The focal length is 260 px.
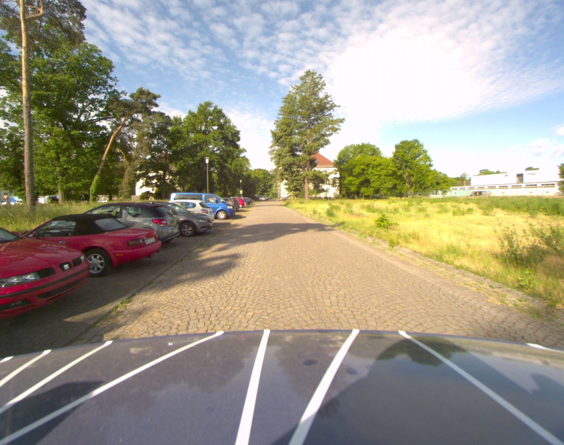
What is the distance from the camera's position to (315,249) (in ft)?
27.6

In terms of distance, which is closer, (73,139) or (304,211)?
(304,211)

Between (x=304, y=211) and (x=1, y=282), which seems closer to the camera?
(x=1, y=282)

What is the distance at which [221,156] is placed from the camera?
6731cm

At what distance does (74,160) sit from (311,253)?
45.6 m

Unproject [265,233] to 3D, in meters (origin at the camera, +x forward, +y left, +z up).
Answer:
(11.94, 0.74, -0.47)

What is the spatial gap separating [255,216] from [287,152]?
1572 inches

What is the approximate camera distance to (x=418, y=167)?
149 feet

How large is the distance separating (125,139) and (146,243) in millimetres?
43843

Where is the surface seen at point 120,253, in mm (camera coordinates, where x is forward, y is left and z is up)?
(5184, 3236, -626)

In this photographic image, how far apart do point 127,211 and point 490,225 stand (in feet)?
51.7

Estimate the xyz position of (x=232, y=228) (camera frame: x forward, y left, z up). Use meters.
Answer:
(14.28, 2.71, -0.32)

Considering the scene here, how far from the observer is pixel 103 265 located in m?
5.07

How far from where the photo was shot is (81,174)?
123ft

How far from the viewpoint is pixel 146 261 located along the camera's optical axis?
5638mm

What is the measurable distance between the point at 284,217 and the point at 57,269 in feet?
57.7

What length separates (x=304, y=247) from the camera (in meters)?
8.73

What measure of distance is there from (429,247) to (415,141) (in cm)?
4798

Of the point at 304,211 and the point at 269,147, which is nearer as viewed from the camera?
the point at 304,211

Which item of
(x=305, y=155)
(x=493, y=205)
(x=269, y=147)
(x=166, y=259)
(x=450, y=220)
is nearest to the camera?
(x=166, y=259)

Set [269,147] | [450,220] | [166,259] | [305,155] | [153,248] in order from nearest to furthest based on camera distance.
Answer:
[153,248]
[166,259]
[450,220]
[305,155]
[269,147]

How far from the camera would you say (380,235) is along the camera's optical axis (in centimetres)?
989

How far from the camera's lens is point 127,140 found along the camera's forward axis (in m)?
40.9
